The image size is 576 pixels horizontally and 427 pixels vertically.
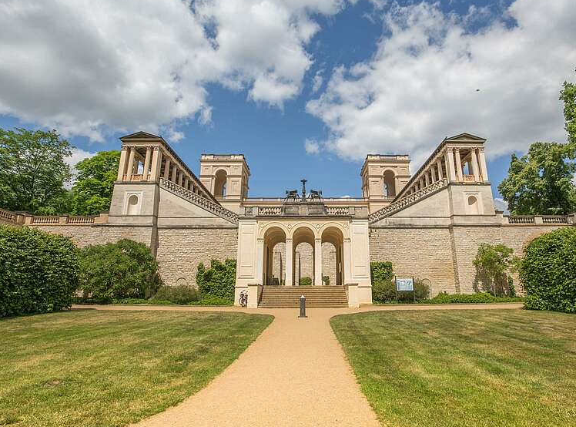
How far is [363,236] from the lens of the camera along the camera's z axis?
22.9m

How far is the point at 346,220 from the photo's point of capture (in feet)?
76.9

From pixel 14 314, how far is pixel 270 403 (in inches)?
541

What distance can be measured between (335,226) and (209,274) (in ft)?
34.2

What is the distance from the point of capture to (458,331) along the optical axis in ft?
33.9

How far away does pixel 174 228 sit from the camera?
90.5ft

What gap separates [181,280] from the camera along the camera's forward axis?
87.1 ft

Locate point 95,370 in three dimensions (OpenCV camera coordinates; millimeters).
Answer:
(-3588, 2914, 6054)

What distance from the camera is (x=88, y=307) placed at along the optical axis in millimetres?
18903

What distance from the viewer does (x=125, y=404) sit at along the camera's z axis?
4582 mm

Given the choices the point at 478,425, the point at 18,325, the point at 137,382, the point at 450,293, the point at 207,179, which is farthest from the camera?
the point at 207,179

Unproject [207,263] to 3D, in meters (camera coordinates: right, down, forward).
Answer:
(-6.60, 4.07, 26.63)

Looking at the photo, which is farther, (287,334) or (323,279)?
(323,279)

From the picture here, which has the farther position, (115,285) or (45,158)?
(45,158)

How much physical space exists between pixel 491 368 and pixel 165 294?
21.4m

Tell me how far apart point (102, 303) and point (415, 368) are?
71.1 ft

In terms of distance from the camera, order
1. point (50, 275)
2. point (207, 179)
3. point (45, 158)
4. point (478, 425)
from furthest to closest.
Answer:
point (207, 179) → point (45, 158) → point (50, 275) → point (478, 425)

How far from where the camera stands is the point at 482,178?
28211 millimetres

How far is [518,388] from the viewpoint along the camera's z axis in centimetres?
524

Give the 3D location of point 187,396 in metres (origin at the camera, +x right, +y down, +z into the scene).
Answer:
(-1.56, 2.84, 5.08)

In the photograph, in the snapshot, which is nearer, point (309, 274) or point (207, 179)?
point (309, 274)

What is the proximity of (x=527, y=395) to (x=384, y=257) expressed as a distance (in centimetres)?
2236

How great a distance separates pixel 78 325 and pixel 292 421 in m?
10.1
